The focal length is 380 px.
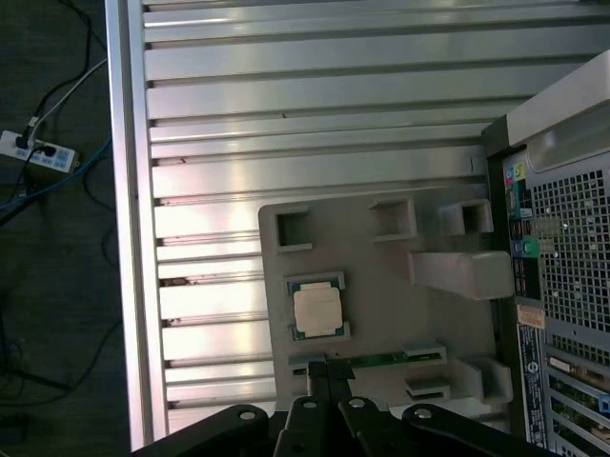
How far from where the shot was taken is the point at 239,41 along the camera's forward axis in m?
0.379

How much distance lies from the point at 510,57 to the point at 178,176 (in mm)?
357

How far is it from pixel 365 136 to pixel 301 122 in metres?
0.065

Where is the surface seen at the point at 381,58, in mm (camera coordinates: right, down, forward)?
(79, -178, 380)

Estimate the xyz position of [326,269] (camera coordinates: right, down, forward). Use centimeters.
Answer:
(2.2, 3.4, 36.4)

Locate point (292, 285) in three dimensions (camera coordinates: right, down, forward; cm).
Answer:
(-1.0, 4.8, 35.2)

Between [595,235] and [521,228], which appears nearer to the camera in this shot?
[595,235]

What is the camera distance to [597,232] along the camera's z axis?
255mm

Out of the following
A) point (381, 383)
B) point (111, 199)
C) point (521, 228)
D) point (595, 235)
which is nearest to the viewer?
point (595, 235)

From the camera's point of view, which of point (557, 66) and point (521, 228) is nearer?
point (521, 228)

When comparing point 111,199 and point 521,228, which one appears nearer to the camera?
point 521,228

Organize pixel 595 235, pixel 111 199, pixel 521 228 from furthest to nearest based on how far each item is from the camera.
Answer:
pixel 111 199 > pixel 521 228 > pixel 595 235

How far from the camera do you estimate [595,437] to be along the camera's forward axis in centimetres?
29.2

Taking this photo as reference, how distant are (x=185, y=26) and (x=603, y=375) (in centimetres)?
46.9

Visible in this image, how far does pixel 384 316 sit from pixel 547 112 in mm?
216

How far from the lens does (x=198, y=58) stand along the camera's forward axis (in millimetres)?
376

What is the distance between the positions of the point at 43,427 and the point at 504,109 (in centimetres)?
146.2

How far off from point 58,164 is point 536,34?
1.249 meters

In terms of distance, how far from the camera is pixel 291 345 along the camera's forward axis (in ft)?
1.174

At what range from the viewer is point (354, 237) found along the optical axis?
14.41 inches

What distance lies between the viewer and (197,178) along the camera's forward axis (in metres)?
0.372

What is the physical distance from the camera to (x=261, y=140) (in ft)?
1.228

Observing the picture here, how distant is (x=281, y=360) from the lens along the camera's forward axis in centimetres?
35.9
